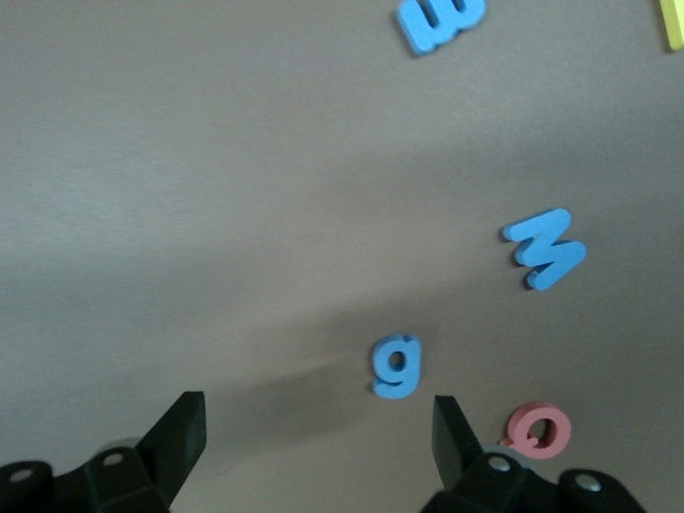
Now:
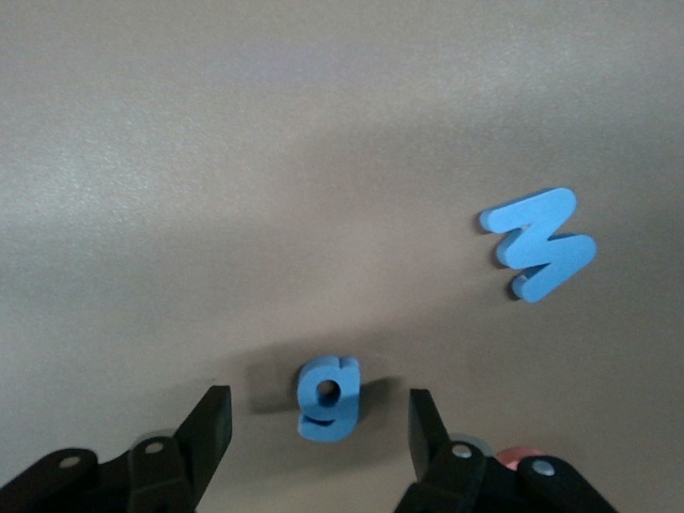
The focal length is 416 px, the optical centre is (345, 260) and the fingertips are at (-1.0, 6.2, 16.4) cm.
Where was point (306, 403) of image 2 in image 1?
[381, 369]
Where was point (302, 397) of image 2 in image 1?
[378, 365]
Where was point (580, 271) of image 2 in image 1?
[575, 267]
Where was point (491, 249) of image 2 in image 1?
[511, 253]
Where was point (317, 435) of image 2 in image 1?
[390, 393]
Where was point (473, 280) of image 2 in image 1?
[498, 276]
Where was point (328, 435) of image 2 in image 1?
[398, 393]
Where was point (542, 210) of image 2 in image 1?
[547, 224]
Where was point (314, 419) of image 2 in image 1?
[387, 381]
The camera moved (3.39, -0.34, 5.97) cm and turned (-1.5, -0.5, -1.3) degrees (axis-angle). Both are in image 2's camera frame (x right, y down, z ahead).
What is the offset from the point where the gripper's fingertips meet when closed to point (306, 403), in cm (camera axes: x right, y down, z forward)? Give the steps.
Same point in image 1: (381, 369)
Lens distortion: small
With the camera's turn undone = (381, 369) rotated by (1.5, 0.5, 1.3) degrees = (382, 358)
Shift in x = 382 - 306 = 76 px
Pixels from centre = 382 - 345 = 37 px
Depth = (focal length * move right - pixels from centre * move ahead) / shift = (416 * 3.39 - 37 * 5.97) / 76 = (1410.24 - 220.89) / 76 = 1189.35 / 76 = 15.6 cm
Right of the camera = (x - centre x) * depth / focal length = (306 - 345) * 15.6 / 416 = -1.5 cm
Down from the camera = (y - centre y) * depth / focal length = (403 - 260) * 15.6 / 416 = 5.4 cm
Offset = (right, down, depth) - fingertips = (-1.5, 5.4, 15.6) - (-1.0, 6.2, 16.4) = (-0.5, -0.8, -0.8) cm
Between the fingers? yes
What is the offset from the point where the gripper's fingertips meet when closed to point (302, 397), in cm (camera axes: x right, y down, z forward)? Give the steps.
Same point in image 1: (378, 365)
Lens distortion: small
With the camera's turn undone = (378, 365) rotated by (1.5, 0.5, 1.3) degrees = (379, 354)
Shift in x = 379 - 302 = 77 px
Pixels from centre = 379 - 345 = 34 px
Depth = (focal length * move right - pixels from centre * move ahead) / shift = (416 * 3.39 - 34 * 5.97) / 77 = (1410.24 - 202.98) / 77 = 1207.26 / 77 = 15.7 cm
Right of the camera = (x - centre x) * depth / focal length = (302 - 345) * 15.7 / 416 = -1.6 cm
Down from the camera = (y - centre y) * depth / focal length = (397 - 260) * 15.7 / 416 = 5.2 cm
Offset = (right, down, depth) - fingertips = (-1.6, 5.2, 15.7) - (-1.0, 6.2, 16.4) = (-0.6, -1.0, -0.7) cm
Between the fingers? maybe
